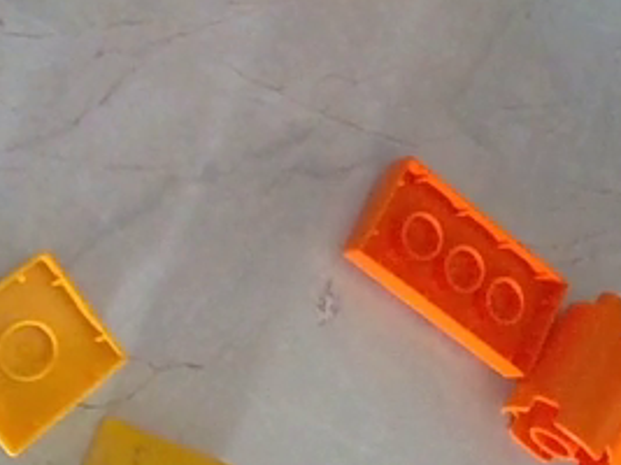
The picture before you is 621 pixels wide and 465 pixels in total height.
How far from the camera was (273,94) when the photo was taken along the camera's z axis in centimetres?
24.7

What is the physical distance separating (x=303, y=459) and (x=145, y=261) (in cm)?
6.5

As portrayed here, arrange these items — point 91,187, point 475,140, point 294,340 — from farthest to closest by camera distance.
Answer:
point 475,140 > point 294,340 > point 91,187

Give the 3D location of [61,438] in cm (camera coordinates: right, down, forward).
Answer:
(-5.7, 4.7, 21.7)

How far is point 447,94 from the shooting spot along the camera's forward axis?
0.273m

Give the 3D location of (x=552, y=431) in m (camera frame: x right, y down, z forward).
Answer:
(0.065, 0.053, 0.254)

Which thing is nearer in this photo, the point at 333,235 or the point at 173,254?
the point at 173,254

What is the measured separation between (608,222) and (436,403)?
8.6cm

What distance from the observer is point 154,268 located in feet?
0.753

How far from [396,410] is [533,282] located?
0.177 feet

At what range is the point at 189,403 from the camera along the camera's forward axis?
0.231 m

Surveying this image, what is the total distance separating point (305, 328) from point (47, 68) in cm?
9.4

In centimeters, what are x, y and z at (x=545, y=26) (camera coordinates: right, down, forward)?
(7.7, -6.7, 29.2)

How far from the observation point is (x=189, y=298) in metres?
0.233

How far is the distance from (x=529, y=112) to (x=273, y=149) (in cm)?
9.0

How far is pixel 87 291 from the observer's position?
8.73 inches

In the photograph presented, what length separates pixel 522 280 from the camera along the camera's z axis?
0.266 meters

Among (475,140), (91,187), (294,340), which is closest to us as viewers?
(91,187)

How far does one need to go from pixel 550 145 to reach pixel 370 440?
0.354ft

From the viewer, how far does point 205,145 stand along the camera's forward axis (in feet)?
0.780

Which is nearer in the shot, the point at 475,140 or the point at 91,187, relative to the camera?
the point at 91,187

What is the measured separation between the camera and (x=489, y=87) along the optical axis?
0.280 meters

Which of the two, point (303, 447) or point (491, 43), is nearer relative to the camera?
point (303, 447)
